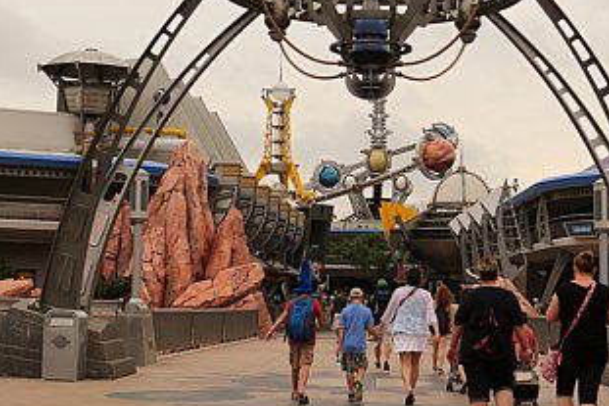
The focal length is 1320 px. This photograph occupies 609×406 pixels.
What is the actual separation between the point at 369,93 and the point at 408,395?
29.0 ft

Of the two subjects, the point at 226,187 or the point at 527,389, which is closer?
the point at 527,389

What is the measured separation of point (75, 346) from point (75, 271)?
1303 mm

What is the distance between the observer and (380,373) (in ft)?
80.4

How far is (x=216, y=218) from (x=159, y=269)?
17829 mm

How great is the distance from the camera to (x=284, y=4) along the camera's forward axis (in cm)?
2145

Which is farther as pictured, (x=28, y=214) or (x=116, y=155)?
(x=28, y=214)

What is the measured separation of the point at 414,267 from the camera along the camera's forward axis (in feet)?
54.6

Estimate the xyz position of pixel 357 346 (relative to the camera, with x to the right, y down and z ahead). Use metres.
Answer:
(0.66, 1.77, 16.56)

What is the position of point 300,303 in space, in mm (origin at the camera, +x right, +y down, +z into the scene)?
(-45, 1211, 16200)

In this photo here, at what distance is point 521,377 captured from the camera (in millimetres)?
16069

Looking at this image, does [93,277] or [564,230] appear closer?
[93,277]

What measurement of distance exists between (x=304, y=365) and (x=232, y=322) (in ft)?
85.8

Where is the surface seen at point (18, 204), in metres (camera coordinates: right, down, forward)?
(-17.17, 0.09, 80.51)

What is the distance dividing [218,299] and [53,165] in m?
27.0

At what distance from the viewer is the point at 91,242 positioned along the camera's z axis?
21580mm

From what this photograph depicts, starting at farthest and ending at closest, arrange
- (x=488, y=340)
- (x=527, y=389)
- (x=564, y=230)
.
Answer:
(x=564, y=230), (x=527, y=389), (x=488, y=340)

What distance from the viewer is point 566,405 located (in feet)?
35.9

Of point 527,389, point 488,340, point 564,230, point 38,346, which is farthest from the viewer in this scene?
point 564,230

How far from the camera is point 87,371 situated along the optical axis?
2052 cm

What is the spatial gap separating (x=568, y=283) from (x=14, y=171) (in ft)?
236

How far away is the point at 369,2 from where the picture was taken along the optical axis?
897 inches

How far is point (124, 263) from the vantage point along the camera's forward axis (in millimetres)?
64946
